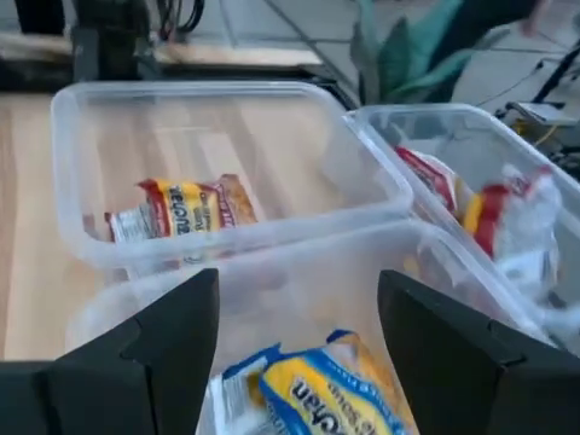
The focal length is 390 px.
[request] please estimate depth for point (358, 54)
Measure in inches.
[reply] That's 18 inches.
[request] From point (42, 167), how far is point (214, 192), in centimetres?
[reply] ~24 centimetres
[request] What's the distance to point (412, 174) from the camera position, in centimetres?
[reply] Maybe 34 centimetres.
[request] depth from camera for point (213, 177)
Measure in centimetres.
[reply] 50 centimetres from the camera.
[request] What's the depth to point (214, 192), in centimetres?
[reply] 37 centimetres, roughly.
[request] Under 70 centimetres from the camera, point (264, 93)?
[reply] Yep
